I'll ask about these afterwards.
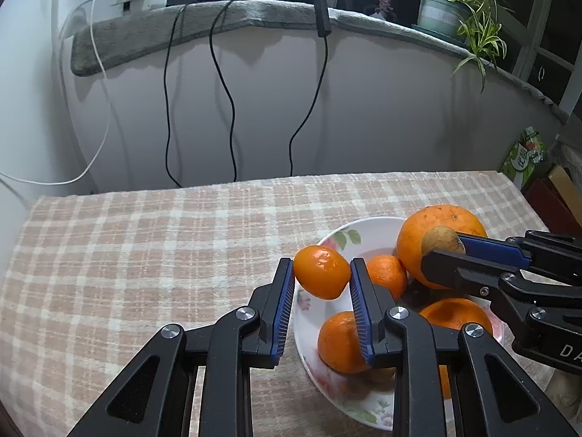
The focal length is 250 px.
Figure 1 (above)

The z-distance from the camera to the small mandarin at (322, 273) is 11 cm.
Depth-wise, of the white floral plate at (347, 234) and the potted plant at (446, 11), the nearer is the white floral plate.
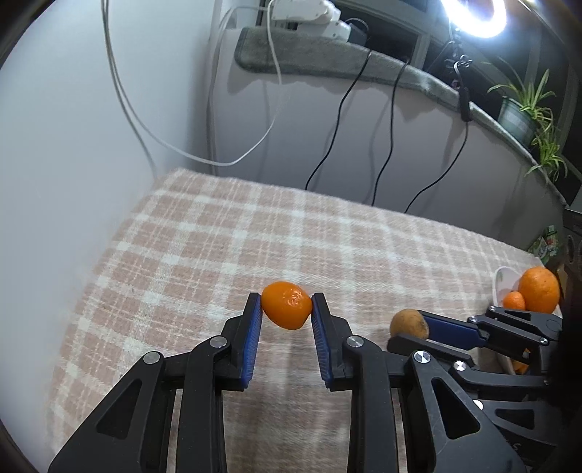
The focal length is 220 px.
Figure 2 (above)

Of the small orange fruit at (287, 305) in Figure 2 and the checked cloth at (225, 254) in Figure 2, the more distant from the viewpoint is the checked cloth.
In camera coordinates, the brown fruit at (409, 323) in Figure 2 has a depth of 12 cm.
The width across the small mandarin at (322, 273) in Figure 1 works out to 3 cm.
